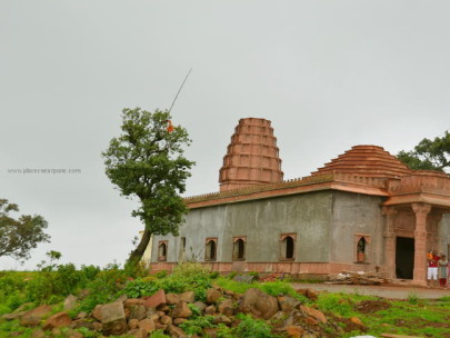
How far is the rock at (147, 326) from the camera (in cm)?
1184.4
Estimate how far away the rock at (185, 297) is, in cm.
1326.6
